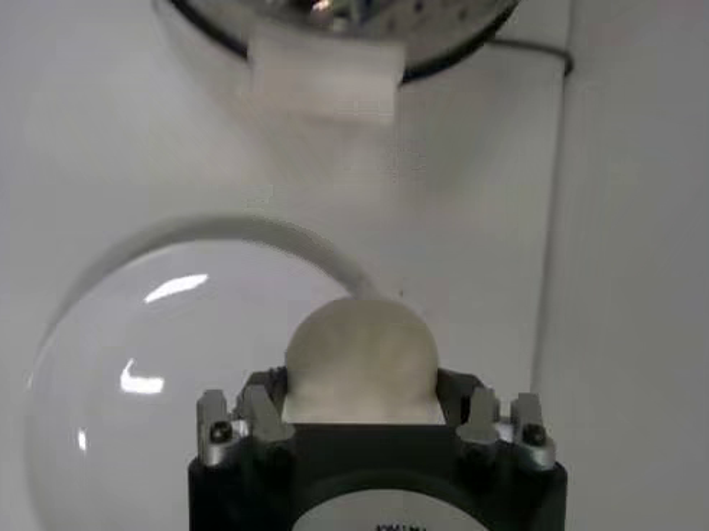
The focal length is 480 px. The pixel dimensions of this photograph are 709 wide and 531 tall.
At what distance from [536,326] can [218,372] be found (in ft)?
1.015

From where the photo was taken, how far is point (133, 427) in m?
0.397

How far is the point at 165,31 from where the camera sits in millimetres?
423

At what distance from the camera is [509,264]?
1.570 ft

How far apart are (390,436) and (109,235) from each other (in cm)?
34.2

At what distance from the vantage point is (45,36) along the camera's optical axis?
40.3cm

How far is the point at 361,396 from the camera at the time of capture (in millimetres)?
226

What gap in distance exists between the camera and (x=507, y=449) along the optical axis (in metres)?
0.160

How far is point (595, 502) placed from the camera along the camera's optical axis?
399 millimetres

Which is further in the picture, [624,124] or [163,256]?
[624,124]

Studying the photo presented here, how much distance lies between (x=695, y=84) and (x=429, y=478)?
1.230 feet

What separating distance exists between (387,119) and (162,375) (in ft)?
0.945

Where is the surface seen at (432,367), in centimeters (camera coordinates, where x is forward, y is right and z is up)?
(22.9, 3.7, -4.9)

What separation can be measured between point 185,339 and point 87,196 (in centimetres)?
14.9

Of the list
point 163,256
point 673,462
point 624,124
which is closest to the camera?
point 673,462

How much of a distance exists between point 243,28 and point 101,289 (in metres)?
0.236

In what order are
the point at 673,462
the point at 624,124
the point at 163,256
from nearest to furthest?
the point at 673,462
the point at 163,256
the point at 624,124

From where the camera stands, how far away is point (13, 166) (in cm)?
39.2

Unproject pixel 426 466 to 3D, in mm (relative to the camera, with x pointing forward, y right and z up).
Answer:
(148, 22, -62)

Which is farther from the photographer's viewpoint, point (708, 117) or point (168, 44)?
point (168, 44)

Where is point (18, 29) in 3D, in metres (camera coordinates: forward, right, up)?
(0.399, -0.288, 0.202)

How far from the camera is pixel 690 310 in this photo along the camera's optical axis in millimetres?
338
